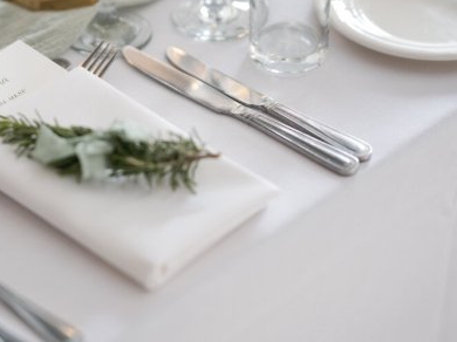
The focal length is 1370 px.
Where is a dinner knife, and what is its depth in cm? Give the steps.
Location: (241, 114)
Edge pixels: (122, 50), (356, 170)
Size in pixels = √((356 - 122)² + (170 - 50)²) = 263 px
Real size ≈ 18.1 cm
Depth = focal length × real size / size in pixels = 1370 × 18.1 / 263 = 94.3 cm
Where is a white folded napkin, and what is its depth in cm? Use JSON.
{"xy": [115, 206], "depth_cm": 83.4}
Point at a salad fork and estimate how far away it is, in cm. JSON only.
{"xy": [89, 65], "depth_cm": 99.9}
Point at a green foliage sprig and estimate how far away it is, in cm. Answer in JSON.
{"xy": [108, 145], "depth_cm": 83.8}
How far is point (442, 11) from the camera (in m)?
1.03
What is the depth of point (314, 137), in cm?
92.0
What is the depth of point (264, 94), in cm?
97.3
